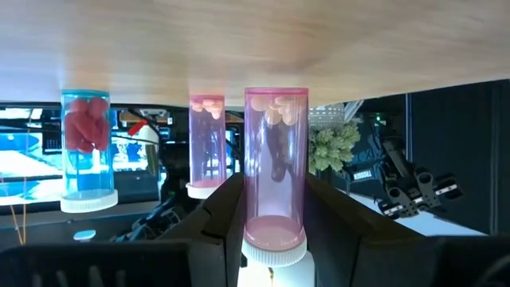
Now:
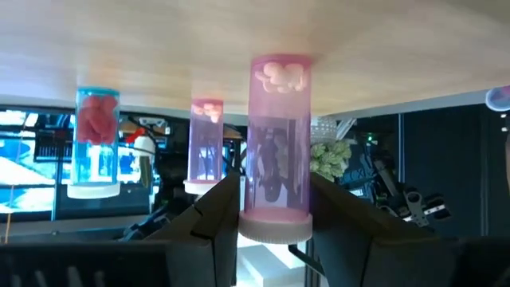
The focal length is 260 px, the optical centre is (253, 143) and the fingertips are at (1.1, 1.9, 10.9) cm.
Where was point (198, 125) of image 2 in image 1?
[198, 122]
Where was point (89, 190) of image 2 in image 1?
[83, 203]
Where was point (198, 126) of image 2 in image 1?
[198, 123]
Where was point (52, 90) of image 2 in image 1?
[38, 92]
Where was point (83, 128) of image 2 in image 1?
[71, 135]
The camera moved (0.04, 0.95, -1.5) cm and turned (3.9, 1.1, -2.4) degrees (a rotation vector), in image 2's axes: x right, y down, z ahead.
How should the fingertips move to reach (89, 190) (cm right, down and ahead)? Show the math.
In image 1: (83, 203)
Lens distortion: small
With the camera's turn undone = (83, 203) rotated by (-3.9, -1.1, 2.4) degrees = (70, 215)
Parallax in y = 215 - 190 = 25 px
Pixels from centre = 215 - 143 = 72 px
Depth = (focal length · move down - pixels from centre · move ahead) / parallax = (260 · 0.95 - 72 · (-1.5)) / 25 = (247 - (-108)) / 25 = 355 / 25 = 14.2 cm
Right of the camera = (x - centre x) · depth / focal length = (89 - 253) · 14.2 / 260 = -9.0 cm
Down from the camera = (y - centre y) · depth / focal length = (190 - 143) · 14.2 / 260 = 2.6 cm
Offset = (right, down, depth) - fingertips = (-9.0, 2.6, 14.2) - (1.1, 1.9, 10.9) = (-10.1, 0.7, 3.3) cm
Would the fingertips close on that exact spot? no
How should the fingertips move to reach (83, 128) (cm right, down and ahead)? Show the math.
In image 1: (71, 135)
Lens distortion: small
With the camera's turn undone = (71, 135) rotated by (-3.9, -1.1, 2.4) degrees = (64, 145)
Parallax in x = 64 - 83 = -19 px
Pixels from centre = 64 - 253 = -189 px
Depth = (focal length · move right - pixels from centre · move ahead) / parallax = (260 · 0.04 - (-189) · (-1.5)) / (-19) = (10.4 - 283.5) / (-19) = -273.1 / (-19) = 14.4 cm
Right of the camera ≈ -9.6 cm
Down from the camera ≈ -0.8 cm
Offset = (right, down, depth) - fingertips = (-9.6, -0.8, 14.4) - (1.1, 1.9, 10.9) = (-10.7, -2.7, 3.5) cm
Would the fingertips close on that exact spot? no
